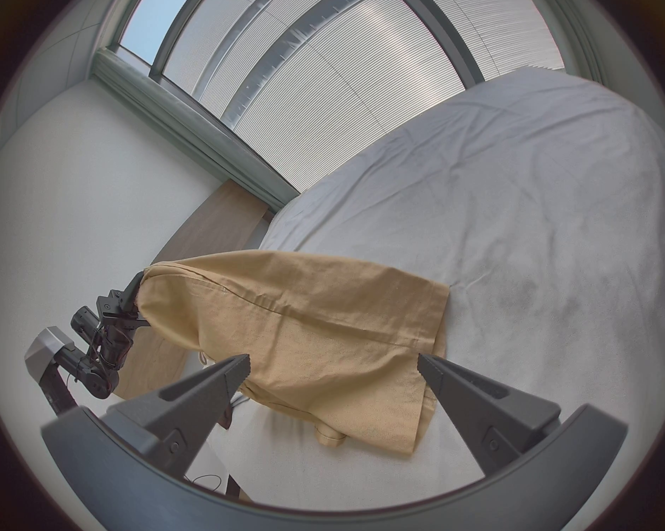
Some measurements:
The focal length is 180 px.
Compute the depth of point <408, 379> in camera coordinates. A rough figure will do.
0.19 metres.
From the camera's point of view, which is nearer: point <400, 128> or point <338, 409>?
Point <338, 409>.
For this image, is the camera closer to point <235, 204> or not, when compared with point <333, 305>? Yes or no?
No.
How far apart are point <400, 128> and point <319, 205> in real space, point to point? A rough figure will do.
0.57 metres.
